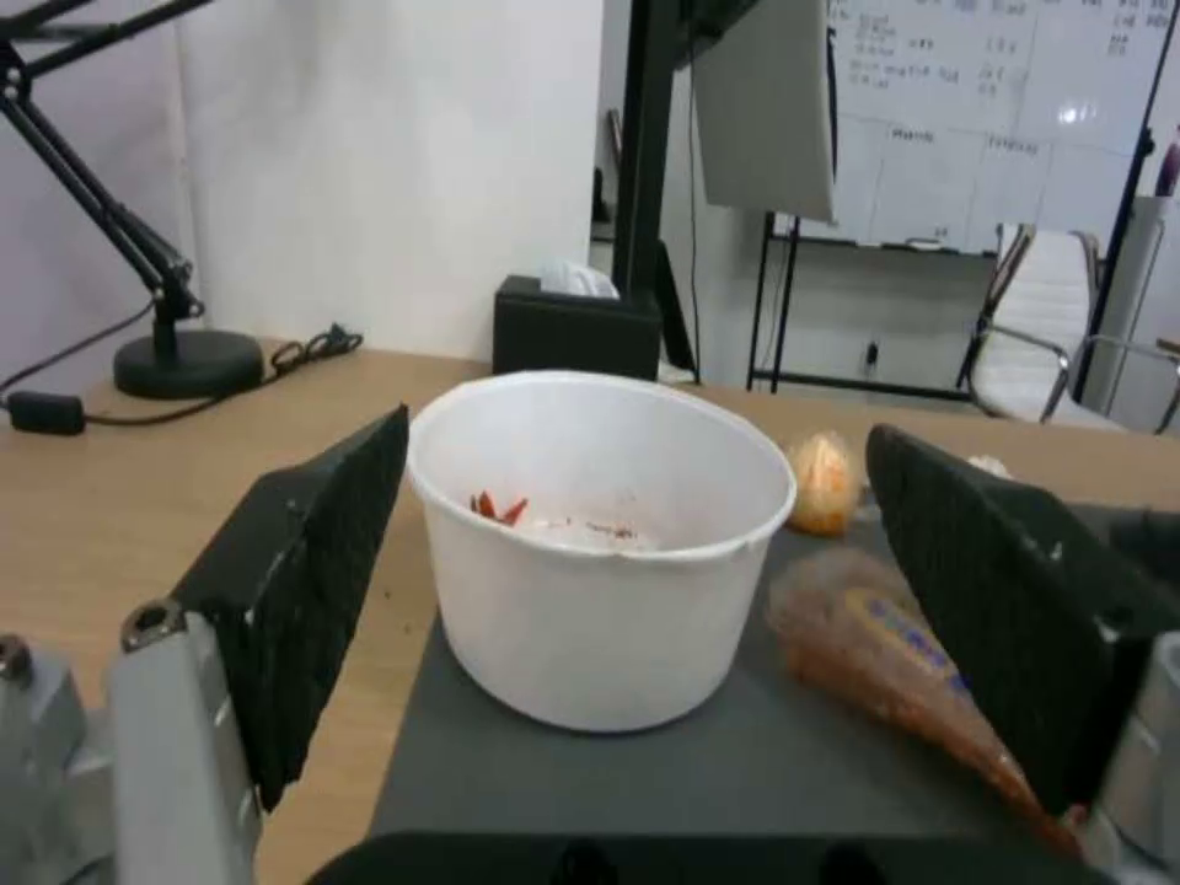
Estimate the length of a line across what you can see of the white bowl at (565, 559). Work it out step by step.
Actual size ≈ 22.0 cm
Edge pixels: (509, 705), (634, 382)
Apparent size = √((634 - 509)² + (705 - 382)²) = 346 px
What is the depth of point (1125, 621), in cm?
7.2
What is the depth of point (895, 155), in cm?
270.8
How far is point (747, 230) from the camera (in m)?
2.962
